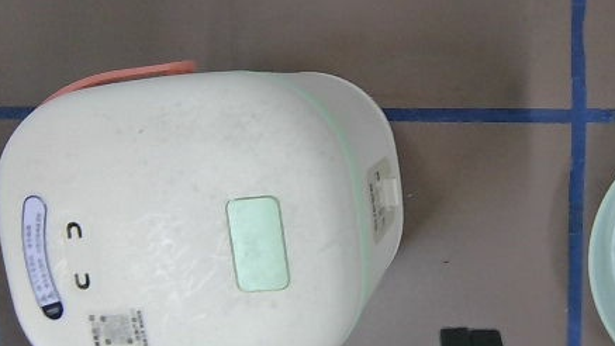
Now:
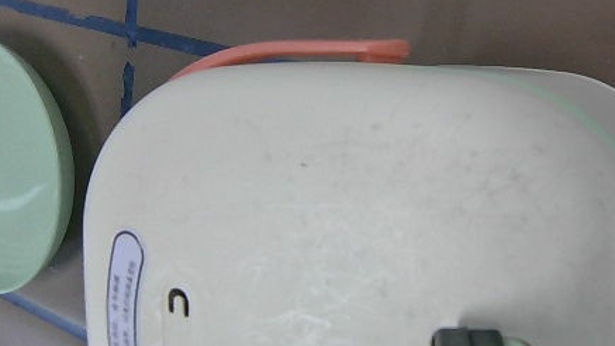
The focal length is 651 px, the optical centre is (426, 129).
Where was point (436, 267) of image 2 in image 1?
[221, 171]
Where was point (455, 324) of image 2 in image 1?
[235, 196]
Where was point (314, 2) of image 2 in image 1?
[126, 60]
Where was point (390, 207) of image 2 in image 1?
[190, 146]
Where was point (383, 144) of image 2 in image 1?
[179, 114]
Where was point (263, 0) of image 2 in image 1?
[84, 66]
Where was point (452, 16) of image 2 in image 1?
[229, 52]
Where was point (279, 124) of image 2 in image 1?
[118, 118]
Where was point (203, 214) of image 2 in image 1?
[80, 181]
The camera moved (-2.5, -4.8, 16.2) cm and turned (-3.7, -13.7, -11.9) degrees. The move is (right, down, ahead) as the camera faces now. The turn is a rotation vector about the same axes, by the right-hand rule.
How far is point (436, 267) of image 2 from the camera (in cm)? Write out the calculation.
Same point in image 1: (221, 171)
Lens distortion: small
With the camera's turn undone = (221, 171) rotated by (3.7, 13.7, 11.9) degrees = (382, 103)
Parallax in y = 103 - 267 = -164 px
Pixels from centre = 103 - 129 = -26 px
Depth = (focal length × move down - pixels from centre × move ahead) / parallax = (651 × (-4.8) - (-26) × 16.2) / (-164) = (-3124.8 - (-421.2)) / (-164) = -2703.6 / (-164) = 16.5 cm
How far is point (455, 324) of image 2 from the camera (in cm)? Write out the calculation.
Same point in image 1: (235, 196)
Lens distortion: small
With the camera's turn undone = (235, 196) rotated by (3.7, 13.7, 11.9) degrees = (390, 129)
Parallax in y = 129 - 324 = -195 px
Pixels from centre = 129 - 129 = 0 px
Depth = (focal length × move down - pixels from centre × move ahead) / parallax = (651 × (-4.8) - 0 × 16.2) / (-195) = (-3124.8 - 0) / (-195) = -3124.8 / (-195) = 16.0 cm
